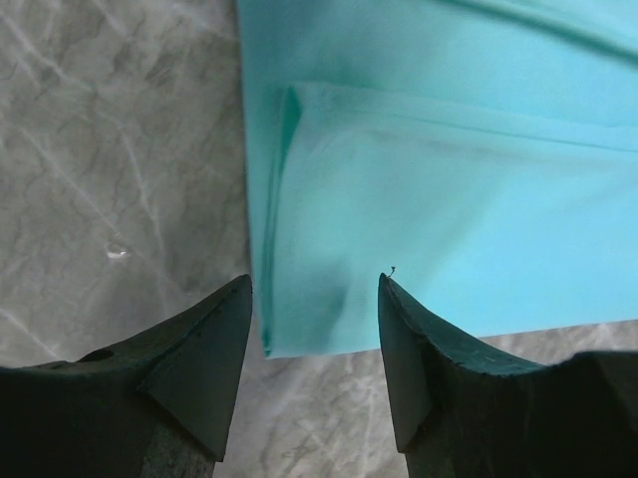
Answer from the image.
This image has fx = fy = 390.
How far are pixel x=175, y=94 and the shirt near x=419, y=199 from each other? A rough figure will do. 11 cm
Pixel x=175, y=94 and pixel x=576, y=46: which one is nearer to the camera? pixel x=175, y=94
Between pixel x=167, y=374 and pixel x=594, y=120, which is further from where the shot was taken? pixel x=594, y=120
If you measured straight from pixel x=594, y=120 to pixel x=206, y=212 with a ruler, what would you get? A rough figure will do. 18 cm
